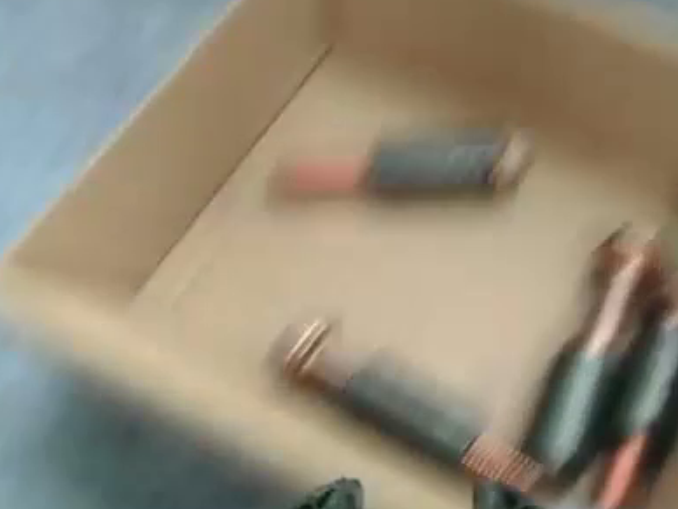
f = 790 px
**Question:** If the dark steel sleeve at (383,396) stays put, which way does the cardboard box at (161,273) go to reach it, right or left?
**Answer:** right

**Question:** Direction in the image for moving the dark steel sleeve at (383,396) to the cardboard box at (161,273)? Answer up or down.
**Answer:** up

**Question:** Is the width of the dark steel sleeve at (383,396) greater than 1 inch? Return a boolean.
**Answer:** false

